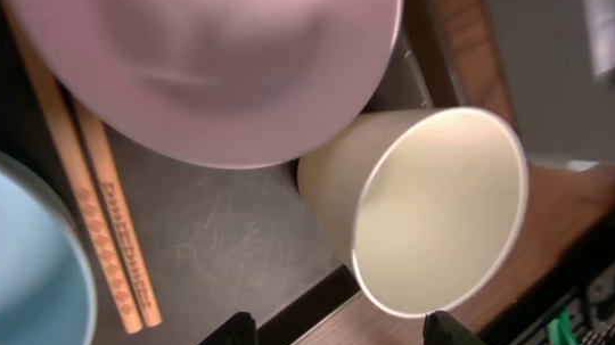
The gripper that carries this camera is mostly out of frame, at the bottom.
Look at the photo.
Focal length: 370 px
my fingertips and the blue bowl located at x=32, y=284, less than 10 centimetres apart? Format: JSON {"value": false}
